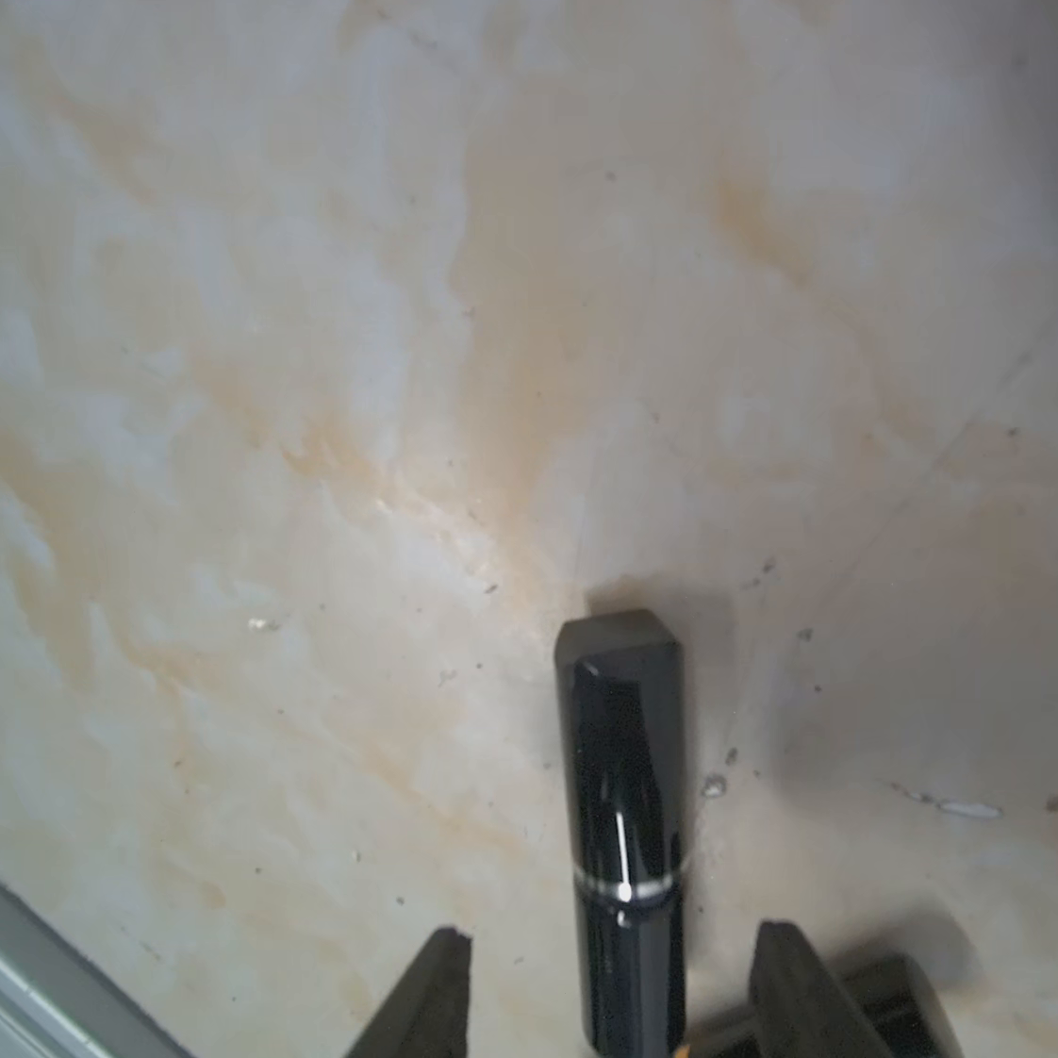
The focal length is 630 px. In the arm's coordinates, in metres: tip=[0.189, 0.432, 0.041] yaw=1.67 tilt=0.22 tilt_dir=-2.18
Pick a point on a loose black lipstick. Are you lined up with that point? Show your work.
Loose black lipstick: at (625, 828)
Going straight down, the gripper lands at: (621, 902)
Error right in the picture ≈ 0.000 m
Error up in the picture ≈ 0.013 m
Picture right, in the arm's axes = (cos(yaw), sin(yaw)) = (cos(1.67), sin(1.67)) = (-0.099, 0.995)
Picture up, in the arm's axes = (-sin(yaw), cos(yaw)) = (-0.995, -0.099)
Move = error right * picture right + error up * picture up = 0.000 * (-0.099, 0.995) + 0.013 * (-0.995, -0.099) = (-0.013, -0.001) m
New position = tip + move = (0.189, 0.432) + (-0.013, -0.001) = (0.176, 0.431) m
Length of the move = sqrt((-0.013)^2 + (-0.001)^2) = 0.013 m
Lined up (within 0.02 m)? 0.013 < 0.02, so yes
